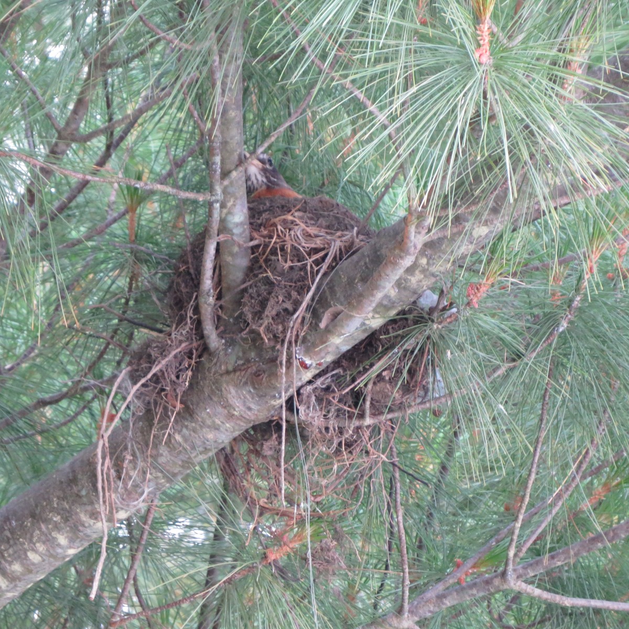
Which of the small twig at (213,219) and the bird is the camera farther from? Answer: the bird
Range to the dead branch at (531,475) in centimetres? No need to be exact. Answer: 97 cm
Depth of pixel (425,480) from the viewer in centimetres? No need to be exact. Answer: 127 cm
Tell me the distance between the camera and the nest at (273,317). Give it in centimetres. No need to be exact. Answer: 102 cm
How far from the camera would you say pixel (246,286) is in centimetres? No need to be exact. Answer: 106 cm
How long would a straight line from the dead branch at (531,475) to the nest at (273,317) be in centimetres? No need to be exact. Answer: 26 cm
